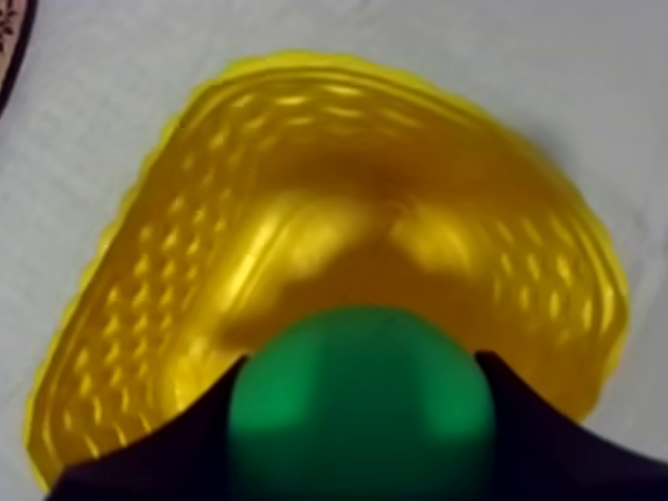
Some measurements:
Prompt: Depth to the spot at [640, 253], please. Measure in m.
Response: 0.264 metres

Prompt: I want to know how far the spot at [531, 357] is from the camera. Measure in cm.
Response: 21.3 centimetres

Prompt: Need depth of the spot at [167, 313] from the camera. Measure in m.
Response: 0.224 metres

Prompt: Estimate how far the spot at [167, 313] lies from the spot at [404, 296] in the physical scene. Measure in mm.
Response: 117 millimetres

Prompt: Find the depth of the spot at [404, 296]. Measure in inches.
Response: 10.2 inches

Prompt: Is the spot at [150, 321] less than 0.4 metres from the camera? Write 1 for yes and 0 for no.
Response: 1

